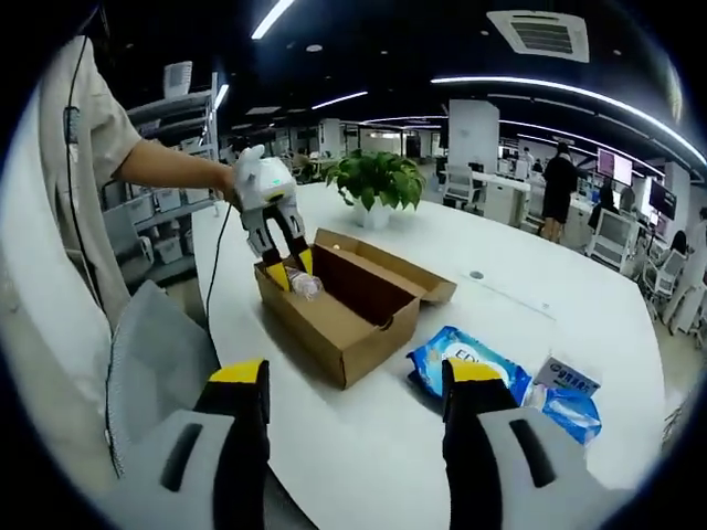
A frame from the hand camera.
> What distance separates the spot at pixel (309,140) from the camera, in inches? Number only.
232.7
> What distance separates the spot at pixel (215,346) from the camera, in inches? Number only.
13.9
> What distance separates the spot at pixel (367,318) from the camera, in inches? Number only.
16.8
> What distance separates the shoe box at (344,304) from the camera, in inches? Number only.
18.4
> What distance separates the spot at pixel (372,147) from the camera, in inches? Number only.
232.9
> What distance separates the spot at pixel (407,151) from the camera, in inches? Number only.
223.3
